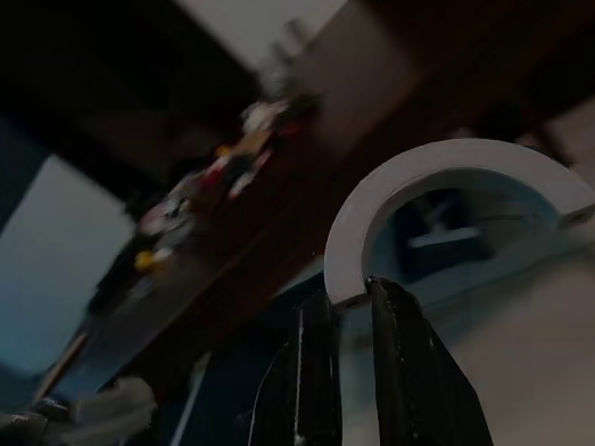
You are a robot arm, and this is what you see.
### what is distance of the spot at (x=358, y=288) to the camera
~9.8 centimeters

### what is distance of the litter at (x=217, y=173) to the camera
~81.1 centimeters

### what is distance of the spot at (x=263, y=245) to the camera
~53.5 centimeters

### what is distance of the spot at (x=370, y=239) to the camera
~10.6 centimeters

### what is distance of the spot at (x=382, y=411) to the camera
~7.4 centimeters

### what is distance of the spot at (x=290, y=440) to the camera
~7.0 centimeters

